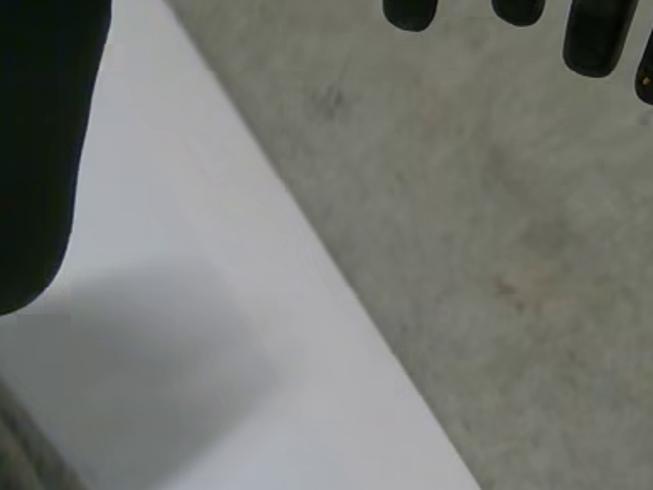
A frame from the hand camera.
Give me the range from the camera to the point at (93,195). Tell me briefly.
=> Its depth is about 35.0 cm.
what depth is the point at (537,250) at
Tell me briefly.
=> 50.4 cm from the camera.
Find the depth of the point at (333,157). Tell me briefly.
=> The point at (333,157) sits about 54.9 cm away.
Kindly provide the distance between the point at (333,157) and the point at (377,156). Tell me briefly.
=> Looks like 3.7 cm.
In three-dimensional space, how far apart are the point at (498,223) and the point at (194,102)? Tell me briefly.
=> Just about 24.9 cm.
So how far away from us is the point at (498,223) in this picture? Tell me briefly.
=> It's roughly 51.1 cm from the lens.
From the viewpoint of this shot, is the point at (650,413) under 20 cm away? Answer yes or no.
=> No
